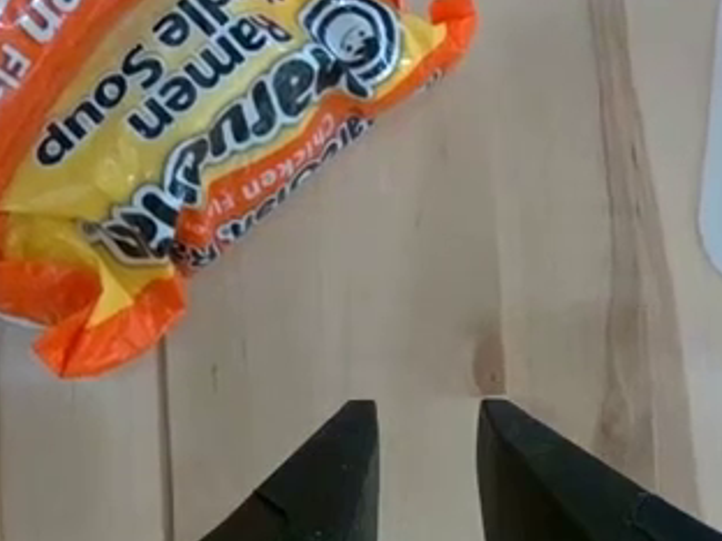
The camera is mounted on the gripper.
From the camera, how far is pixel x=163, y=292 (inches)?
About 5.9 in

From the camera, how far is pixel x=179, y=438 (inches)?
About 6.8 in

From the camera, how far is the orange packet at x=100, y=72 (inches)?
About 5.4 in

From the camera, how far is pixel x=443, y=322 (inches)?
About 7.6 in

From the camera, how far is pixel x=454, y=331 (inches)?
About 7.6 in

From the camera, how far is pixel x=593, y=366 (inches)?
About 7.9 in

